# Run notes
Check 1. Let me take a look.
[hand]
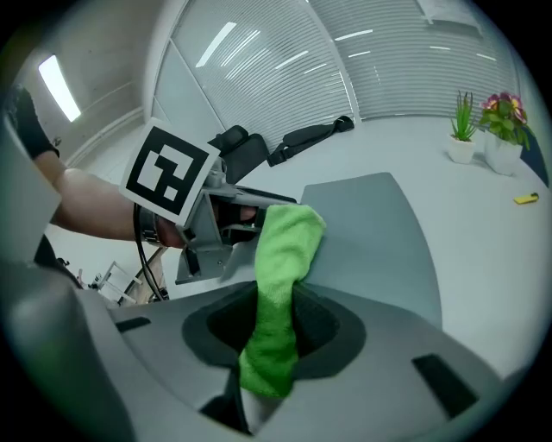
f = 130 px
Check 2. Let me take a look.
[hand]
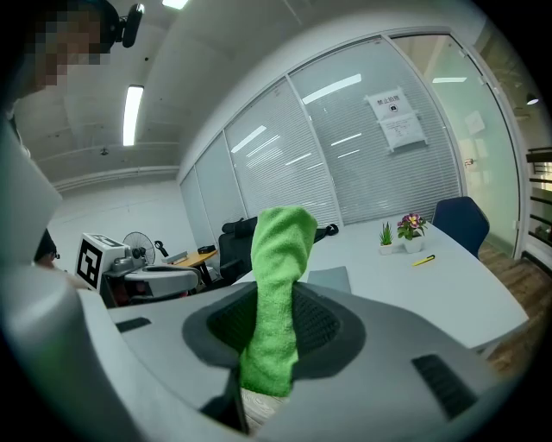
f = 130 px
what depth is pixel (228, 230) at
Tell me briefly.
About 1.547 m from the camera.

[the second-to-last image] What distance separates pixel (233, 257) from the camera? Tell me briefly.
0.200 m from the camera.

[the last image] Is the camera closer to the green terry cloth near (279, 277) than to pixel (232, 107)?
Yes.

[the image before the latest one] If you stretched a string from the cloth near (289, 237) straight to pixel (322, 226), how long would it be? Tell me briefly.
Roughly 0.041 m.

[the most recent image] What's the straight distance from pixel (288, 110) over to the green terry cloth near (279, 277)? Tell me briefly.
Best guess: 1.463 m.

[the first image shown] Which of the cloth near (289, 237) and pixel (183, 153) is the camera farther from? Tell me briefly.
It's the cloth near (289, 237).

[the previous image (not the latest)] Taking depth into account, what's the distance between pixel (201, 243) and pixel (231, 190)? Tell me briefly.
Around 0.056 m, point to point.

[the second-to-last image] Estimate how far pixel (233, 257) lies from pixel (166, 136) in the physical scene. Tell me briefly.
That's roughly 0.180 m.

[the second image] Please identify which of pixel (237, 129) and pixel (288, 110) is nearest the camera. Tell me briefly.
It looks like pixel (288, 110) is nearer.

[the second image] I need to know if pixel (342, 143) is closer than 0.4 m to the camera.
No.

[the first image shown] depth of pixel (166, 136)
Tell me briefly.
That's 0.067 m.

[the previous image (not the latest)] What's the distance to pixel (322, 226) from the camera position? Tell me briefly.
Maybe 0.127 m.

